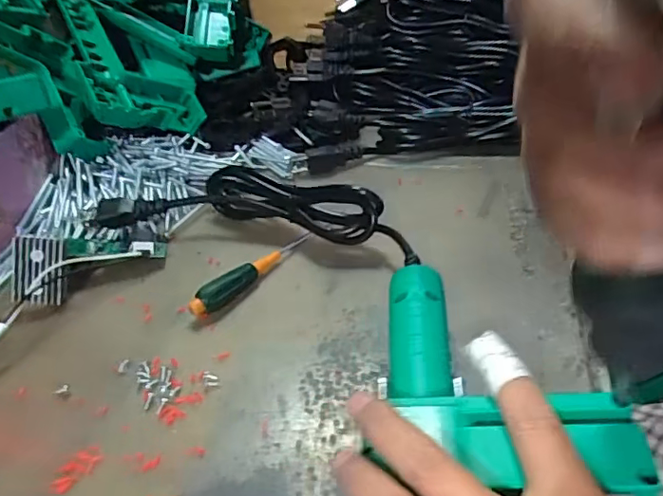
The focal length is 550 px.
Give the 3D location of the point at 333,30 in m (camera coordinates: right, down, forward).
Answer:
(0.003, -0.229, 0.584)

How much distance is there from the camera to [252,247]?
1.423 ft

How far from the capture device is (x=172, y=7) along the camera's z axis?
0.679m

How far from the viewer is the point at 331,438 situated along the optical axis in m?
0.283

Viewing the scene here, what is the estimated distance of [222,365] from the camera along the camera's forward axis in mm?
333

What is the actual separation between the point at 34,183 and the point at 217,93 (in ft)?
0.720

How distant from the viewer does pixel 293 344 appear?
1.116ft

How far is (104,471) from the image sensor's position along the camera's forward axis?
0.285 metres

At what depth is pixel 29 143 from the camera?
466 mm

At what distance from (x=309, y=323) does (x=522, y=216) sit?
0.189 metres

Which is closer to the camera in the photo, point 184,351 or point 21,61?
point 184,351

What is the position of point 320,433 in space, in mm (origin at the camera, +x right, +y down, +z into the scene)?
(-6, 98, 286)

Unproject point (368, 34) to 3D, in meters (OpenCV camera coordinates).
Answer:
(0.040, -0.230, 0.596)

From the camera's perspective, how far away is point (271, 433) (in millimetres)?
290

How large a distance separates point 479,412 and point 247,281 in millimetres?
200

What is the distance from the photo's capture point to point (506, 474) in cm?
20.5

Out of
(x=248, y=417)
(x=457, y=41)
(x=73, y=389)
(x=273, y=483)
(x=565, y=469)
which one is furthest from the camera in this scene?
(x=457, y=41)

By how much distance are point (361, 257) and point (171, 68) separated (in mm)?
344

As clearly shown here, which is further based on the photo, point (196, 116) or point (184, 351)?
point (196, 116)

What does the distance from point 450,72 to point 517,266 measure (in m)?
0.274

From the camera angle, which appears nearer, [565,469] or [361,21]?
[565,469]

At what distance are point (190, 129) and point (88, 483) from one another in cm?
38.2

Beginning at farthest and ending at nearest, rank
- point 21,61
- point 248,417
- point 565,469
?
point 21,61
point 248,417
point 565,469
